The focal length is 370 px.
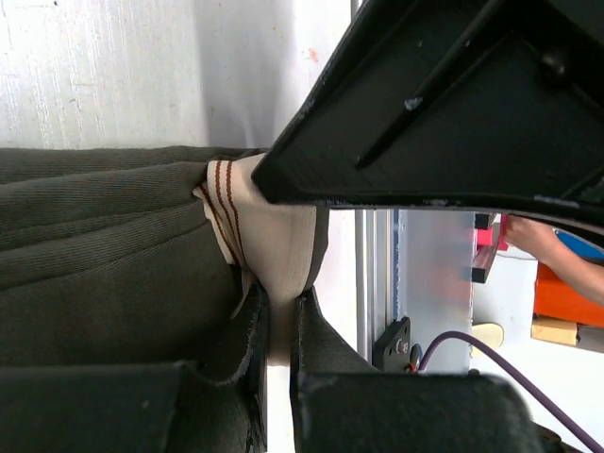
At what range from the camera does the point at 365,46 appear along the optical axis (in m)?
0.083

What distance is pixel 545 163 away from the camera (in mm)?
72

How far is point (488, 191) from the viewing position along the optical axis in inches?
3.05

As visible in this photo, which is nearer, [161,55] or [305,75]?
[161,55]

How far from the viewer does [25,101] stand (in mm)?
85

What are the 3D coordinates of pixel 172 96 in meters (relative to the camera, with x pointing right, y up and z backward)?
(-0.044, 0.043, -0.119)

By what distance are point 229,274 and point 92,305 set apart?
50 millimetres

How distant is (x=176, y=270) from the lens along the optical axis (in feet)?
0.386

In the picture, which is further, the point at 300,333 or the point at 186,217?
the point at 186,217

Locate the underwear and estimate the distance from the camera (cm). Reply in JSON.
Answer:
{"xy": [113, 255], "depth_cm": 10.0}

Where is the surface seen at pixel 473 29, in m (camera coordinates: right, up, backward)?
(0.031, 0.038, -0.069)

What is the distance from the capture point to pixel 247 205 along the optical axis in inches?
4.75

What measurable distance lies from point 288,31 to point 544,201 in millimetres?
141

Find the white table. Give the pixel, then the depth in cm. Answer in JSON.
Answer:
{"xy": [113, 67], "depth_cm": 10.2}

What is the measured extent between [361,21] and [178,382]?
7.7cm

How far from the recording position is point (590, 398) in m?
1.757

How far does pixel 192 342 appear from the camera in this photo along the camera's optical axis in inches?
4.90

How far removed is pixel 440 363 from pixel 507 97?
1.687 ft

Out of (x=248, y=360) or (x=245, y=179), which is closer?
(x=248, y=360)
